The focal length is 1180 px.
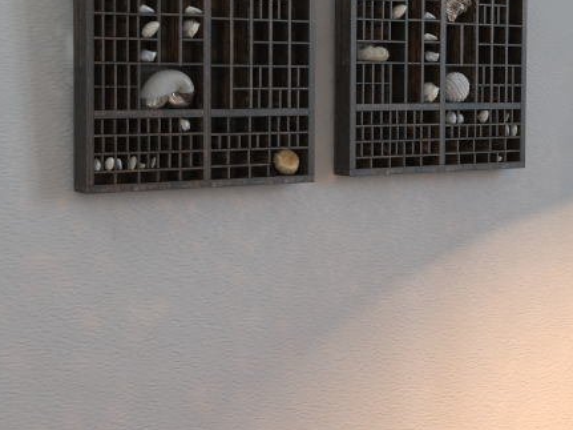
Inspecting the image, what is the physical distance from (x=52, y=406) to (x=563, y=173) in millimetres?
1283

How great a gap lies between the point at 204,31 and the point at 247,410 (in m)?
0.73

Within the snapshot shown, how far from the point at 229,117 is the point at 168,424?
1.89ft

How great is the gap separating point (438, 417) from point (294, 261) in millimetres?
504

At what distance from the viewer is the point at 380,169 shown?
2.36m

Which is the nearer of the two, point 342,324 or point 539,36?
point 342,324

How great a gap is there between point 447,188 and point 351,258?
29cm

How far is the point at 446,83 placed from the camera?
245 cm

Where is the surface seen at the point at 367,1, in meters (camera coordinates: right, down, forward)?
(0.16, -0.42, 2.33)

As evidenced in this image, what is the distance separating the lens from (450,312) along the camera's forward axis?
2.55 metres

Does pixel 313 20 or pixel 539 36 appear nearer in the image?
pixel 313 20

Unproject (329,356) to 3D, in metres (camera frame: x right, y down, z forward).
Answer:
(0.09, 0.28, 2.39)

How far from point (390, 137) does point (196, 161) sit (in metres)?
0.42

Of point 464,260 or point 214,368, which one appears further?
point 464,260

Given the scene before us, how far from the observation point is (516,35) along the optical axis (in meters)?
2.54

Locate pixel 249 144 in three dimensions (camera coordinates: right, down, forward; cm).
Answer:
(-7, -13, 220)

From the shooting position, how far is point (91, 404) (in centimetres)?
213

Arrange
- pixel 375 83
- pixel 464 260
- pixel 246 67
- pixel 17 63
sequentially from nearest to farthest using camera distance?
pixel 17 63, pixel 246 67, pixel 375 83, pixel 464 260

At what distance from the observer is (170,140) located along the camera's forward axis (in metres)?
2.11

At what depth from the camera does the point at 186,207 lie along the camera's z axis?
221cm

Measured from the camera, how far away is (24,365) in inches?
81.2

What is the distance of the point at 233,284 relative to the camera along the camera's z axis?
2.27m

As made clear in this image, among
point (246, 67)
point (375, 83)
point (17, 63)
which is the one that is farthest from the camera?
point (375, 83)
